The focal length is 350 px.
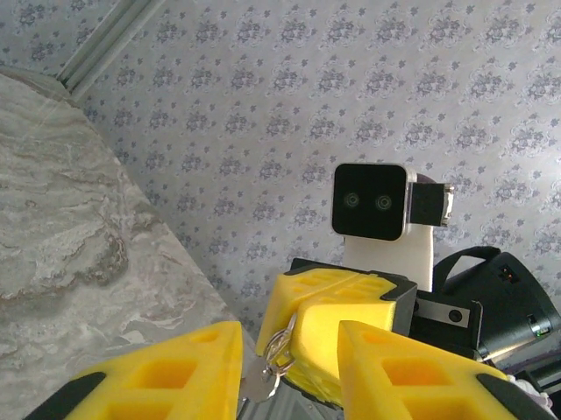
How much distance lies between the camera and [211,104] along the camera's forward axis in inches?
27.41

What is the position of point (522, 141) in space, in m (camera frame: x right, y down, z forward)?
(0.408, -0.119, 0.583)

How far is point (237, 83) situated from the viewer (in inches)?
26.65

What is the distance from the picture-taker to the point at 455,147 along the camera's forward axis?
609 mm

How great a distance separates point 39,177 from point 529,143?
0.792 m

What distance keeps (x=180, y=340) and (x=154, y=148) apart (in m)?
0.731

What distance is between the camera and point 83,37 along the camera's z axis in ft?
2.245

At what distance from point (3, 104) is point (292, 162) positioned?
486 mm

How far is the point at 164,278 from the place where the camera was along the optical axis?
1.958 feet

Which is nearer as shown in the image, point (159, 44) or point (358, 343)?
point (358, 343)

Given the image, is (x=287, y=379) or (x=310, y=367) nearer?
(x=310, y=367)

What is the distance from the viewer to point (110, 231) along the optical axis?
0.559 metres

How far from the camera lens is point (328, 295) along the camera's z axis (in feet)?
0.403

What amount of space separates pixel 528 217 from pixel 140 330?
0.666 m

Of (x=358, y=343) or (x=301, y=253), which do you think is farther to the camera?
(x=301, y=253)

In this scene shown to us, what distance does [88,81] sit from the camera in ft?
2.438

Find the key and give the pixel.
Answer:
(259, 385)

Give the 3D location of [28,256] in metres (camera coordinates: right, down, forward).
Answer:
(-0.320, 0.058, 0.425)
